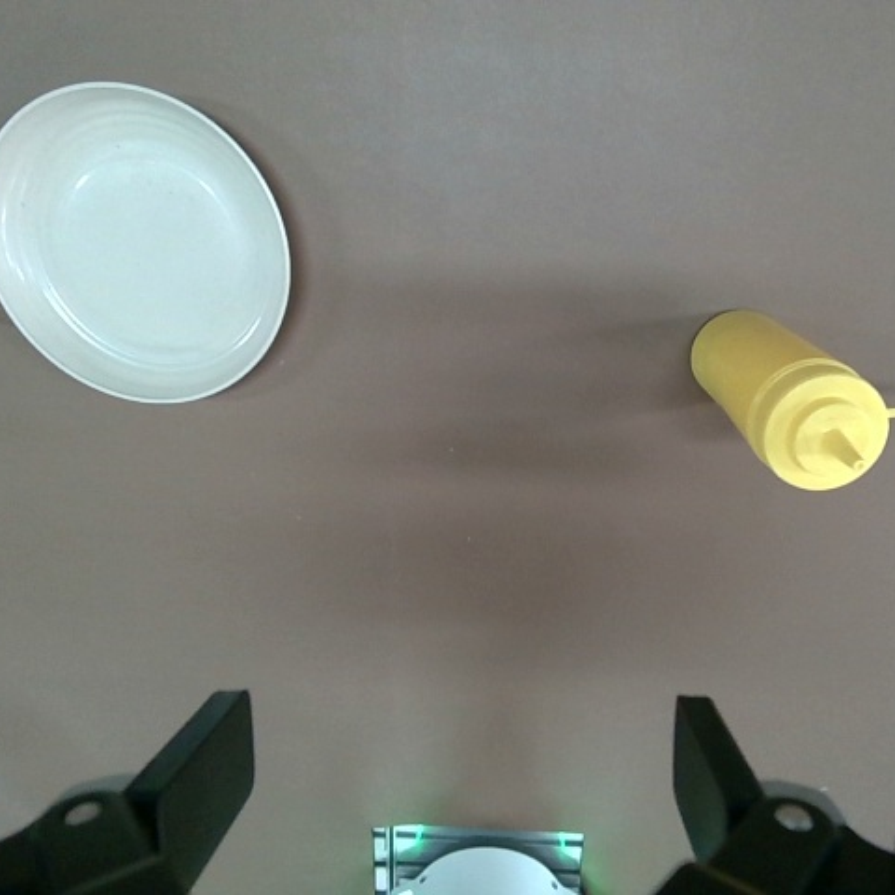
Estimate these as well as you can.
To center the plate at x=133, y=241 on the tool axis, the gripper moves 9.5 in left and 6.3 in up.
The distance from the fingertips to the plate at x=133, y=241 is 17.4 in.
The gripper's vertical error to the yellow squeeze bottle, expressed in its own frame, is 2.3 in up.
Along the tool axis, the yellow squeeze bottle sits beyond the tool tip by 7.3 in.
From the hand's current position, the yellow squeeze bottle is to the right.
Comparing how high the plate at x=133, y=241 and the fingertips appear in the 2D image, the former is higher.
